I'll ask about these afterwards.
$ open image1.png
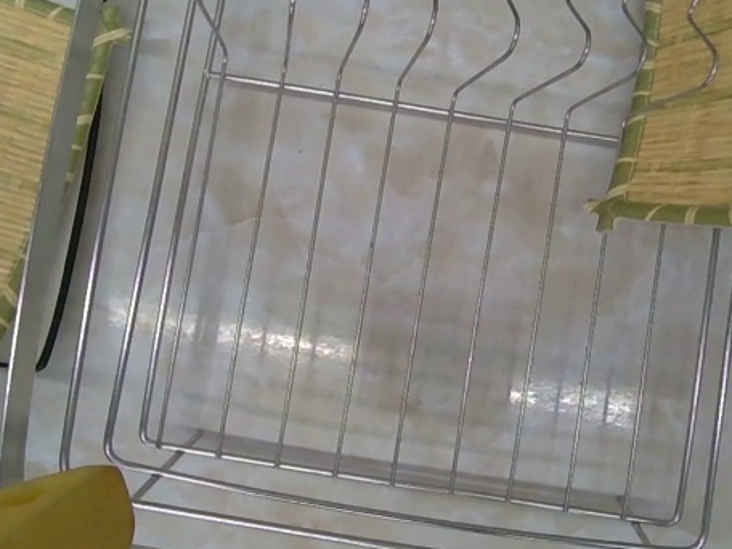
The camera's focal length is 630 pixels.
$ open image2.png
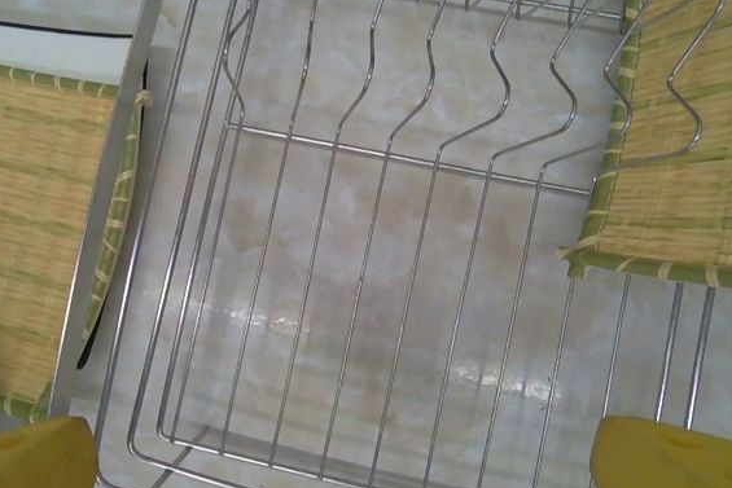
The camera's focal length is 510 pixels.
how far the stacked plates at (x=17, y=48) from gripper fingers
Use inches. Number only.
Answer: 14.5
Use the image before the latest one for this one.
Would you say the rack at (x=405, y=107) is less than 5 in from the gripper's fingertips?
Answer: No
